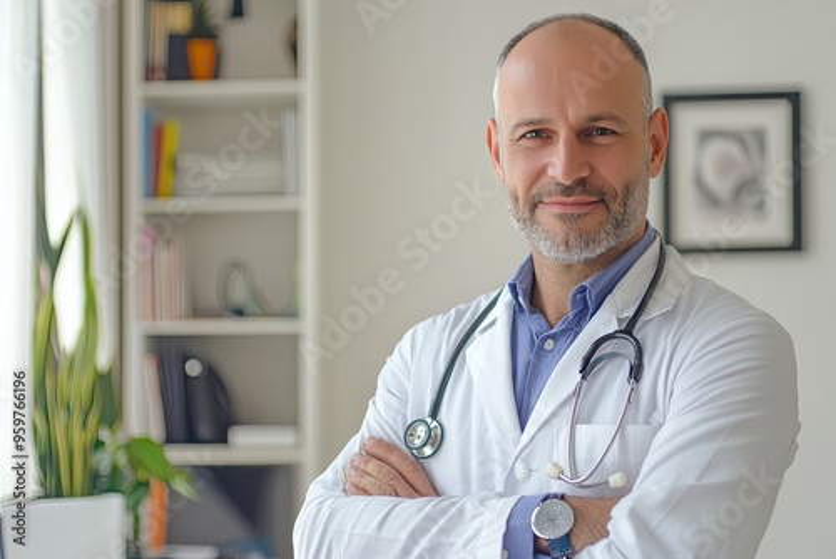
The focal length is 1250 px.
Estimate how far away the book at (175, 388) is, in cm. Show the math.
Opposite edges: (170, 345), (175, 442)
Real span ≈ 27.8 cm
Span in the image = √((175 − 170)² + (442 − 345)²) = 97 px
Depth = focal length × real span / span in the image = 1250 × 27.8 / 97 = 358.2 cm
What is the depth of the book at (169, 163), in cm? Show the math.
Opposite edges: (171, 119), (164, 197)
Real span ≈ 22.8 cm
Span in the image = √((171 − 164)² + (197 − 119)²) = 78 px
Depth = focal length × real span / span in the image = 1250 × 22.8 / 78 = 365.4 cm
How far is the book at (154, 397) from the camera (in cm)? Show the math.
Opposite edges: (149, 352), (157, 441)
Real span ≈ 25.2 cm
Span in the image = √((157 − 149)² + (441 − 352)²) = 89 px
Depth = focal length × real span / span in the image = 1250 × 25.2 / 89 = 353.9 cm
